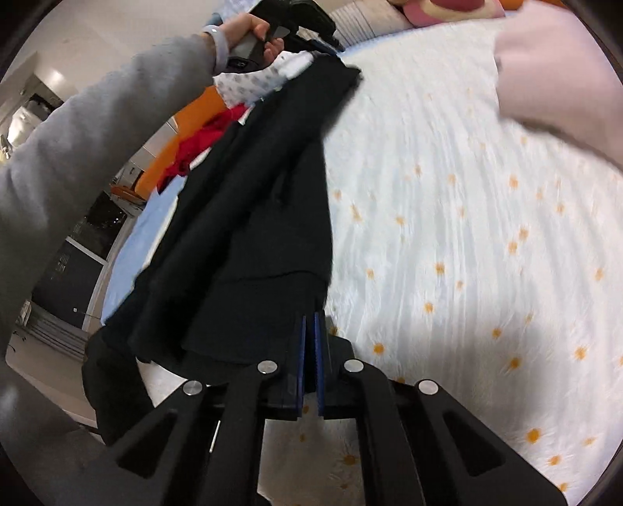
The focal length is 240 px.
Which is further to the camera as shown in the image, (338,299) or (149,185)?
(149,185)

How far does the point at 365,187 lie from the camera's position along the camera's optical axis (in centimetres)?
17.6

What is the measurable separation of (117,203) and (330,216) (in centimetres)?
302.0

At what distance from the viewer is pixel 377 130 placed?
20.8cm

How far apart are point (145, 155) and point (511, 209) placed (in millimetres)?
1855

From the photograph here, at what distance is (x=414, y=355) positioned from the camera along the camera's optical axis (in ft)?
0.315

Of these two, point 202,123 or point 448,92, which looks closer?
point 448,92

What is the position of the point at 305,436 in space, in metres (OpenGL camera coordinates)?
(-0.004, -0.088, -0.095)

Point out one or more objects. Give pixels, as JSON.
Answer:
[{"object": "grey sleeve", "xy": [78, 156]}, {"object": "pink garment", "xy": [557, 70]}, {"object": "black garment", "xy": [265, 218]}]

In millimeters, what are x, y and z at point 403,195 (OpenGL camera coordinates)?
(62, 43, -152)

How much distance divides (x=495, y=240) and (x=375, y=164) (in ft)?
0.384

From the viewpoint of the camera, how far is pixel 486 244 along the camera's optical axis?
101 mm

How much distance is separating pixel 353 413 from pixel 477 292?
0.254 ft

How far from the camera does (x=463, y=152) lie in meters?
0.141

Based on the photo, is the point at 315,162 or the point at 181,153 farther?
the point at 181,153

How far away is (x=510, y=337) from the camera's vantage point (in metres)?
0.073

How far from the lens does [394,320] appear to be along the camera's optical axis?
4.38 inches

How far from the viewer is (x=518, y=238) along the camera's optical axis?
90mm
